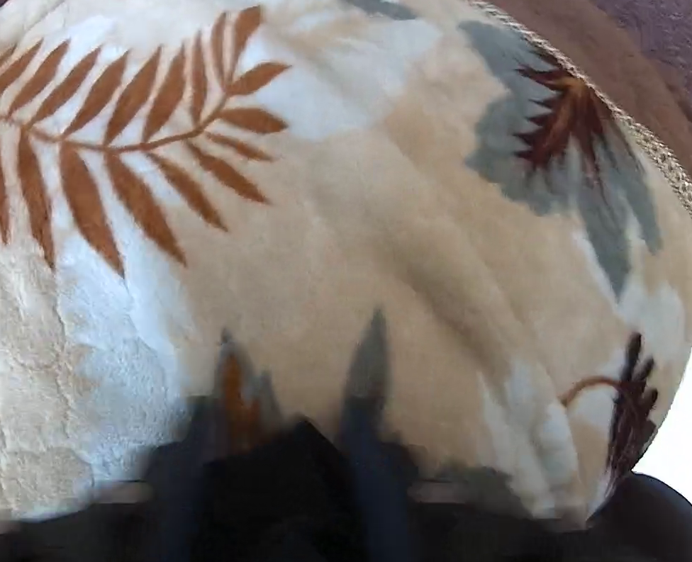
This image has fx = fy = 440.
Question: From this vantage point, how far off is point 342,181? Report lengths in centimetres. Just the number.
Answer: 14.6

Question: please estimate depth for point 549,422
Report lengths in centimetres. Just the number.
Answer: 13.8

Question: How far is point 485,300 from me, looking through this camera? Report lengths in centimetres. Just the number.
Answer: 14.4

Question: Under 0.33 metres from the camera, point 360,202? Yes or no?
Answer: yes

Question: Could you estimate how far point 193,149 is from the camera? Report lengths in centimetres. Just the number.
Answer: 14.1

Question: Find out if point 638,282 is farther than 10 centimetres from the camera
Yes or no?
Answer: yes

